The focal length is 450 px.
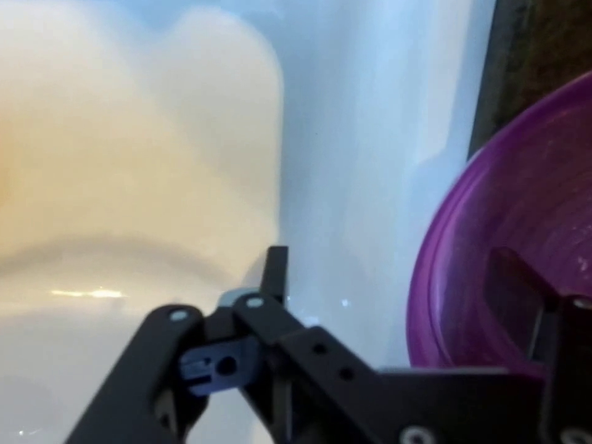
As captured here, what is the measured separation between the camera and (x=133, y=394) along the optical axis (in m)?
0.087

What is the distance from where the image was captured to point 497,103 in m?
0.205

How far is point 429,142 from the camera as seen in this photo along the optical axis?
223mm

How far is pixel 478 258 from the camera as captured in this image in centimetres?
20.0

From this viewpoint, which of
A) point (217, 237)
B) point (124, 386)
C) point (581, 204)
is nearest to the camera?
point (124, 386)

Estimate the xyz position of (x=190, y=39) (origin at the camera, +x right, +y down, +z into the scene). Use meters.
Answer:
(-0.083, -0.144, 0.359)

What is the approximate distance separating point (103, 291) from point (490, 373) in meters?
0.404

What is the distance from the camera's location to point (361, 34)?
334 mm

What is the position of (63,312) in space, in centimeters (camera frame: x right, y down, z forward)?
(-22.2, 8.7, 43.5)

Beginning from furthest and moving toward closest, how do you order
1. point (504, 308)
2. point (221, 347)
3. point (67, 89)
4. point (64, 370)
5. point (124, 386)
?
point (64, 370), point (67, 89), point (504, 308), point (221, 347), point (124, 386)

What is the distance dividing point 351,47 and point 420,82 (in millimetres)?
146

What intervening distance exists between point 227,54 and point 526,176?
26.0 centimetres

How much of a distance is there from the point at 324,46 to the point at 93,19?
0.589ft

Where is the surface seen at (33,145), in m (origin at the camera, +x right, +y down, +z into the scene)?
(-0.219, -0.064, 0.381)

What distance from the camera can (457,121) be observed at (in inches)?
8.49

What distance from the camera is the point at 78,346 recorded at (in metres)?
0.449

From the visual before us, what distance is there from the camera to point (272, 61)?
36.7 centimetres

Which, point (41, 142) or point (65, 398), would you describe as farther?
point (65, 398)

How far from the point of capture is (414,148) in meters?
0.228

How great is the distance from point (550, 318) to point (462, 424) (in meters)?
0.055

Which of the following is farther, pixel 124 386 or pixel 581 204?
pixel 581 204

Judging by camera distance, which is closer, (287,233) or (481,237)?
(481,237)

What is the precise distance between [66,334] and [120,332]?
0.051 m
